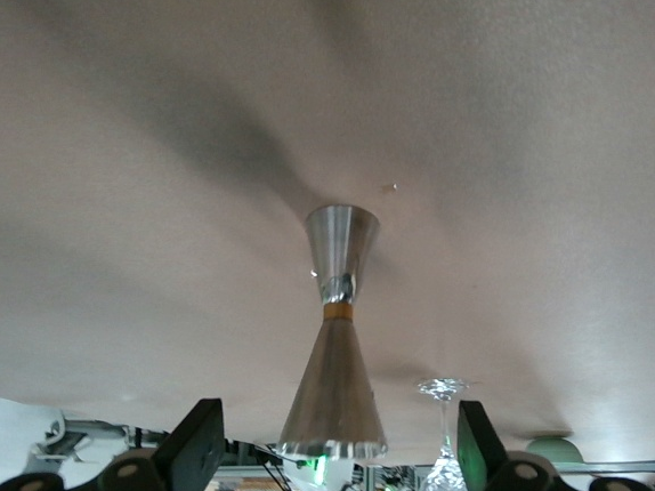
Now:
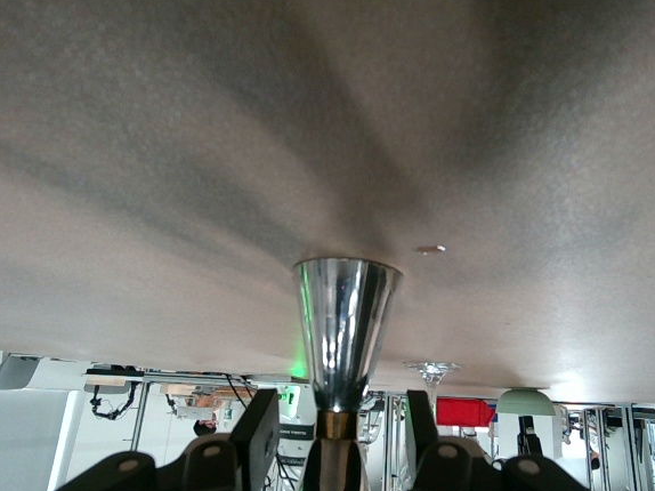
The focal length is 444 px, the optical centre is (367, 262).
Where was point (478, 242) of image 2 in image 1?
[416, 176]
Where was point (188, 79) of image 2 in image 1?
[252, 63]
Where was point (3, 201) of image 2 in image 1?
[138, 166]
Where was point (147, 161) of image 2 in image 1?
[225, 121]
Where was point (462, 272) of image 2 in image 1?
[418, 213]
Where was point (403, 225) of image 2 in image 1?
[367, 163]
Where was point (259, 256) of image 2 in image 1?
[283, 210]
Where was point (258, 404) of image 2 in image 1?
on the gripper
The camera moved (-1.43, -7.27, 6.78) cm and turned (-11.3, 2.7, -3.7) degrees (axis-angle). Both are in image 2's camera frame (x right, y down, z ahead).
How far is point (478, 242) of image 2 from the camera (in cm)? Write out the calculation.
Match in image 1: (416, 176)
Lens distortion: small
Without the rotation = (416, 176) rotated by (11.3, -2.7, 3.7) degrees = (406, 84)
Shift in y = 84 − 242 = -158 px
Pixels from centre = 84 − 262 = -178 px
Depth = (focal length × move down − pixels from centre × move ahead) ÷ shift = (444 × (-7.27) − (-178) × 6.78) ÷ (-158) = (-3227.88 − (-1206.84)) ÷ (-158) = -2021.04 ÷ (-158) = 12.8 cm
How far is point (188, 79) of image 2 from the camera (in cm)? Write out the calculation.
Match in image 1: (252, 63)
Lens distortion: small
Without the rotation = (252, 63) rotated by (11.3, -2.7, 3.7) degrees = (232, -67)
Shift in y = -67 − 79 = -146 px
Pixels from centre = -67 − 262 = -329 px
Depth = (focal length × move down − pixels from centre × move ahead) ÷ shift = (444 × (-7.27) − (-329) × 6.78) ÷ (-146) = (-3227.88 − (-2230.62)) ÷ (-146) = -997.26 ÷ (-146) = 6.8 cm
